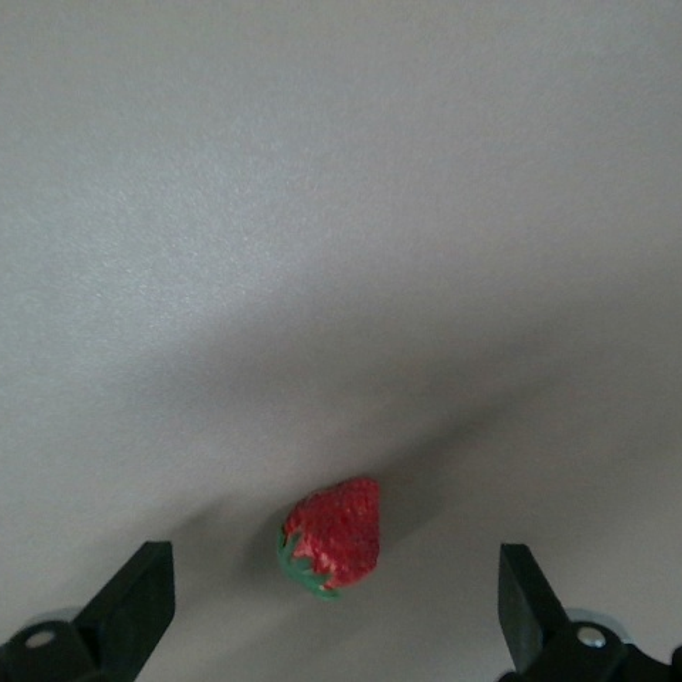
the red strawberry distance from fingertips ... 0.2in
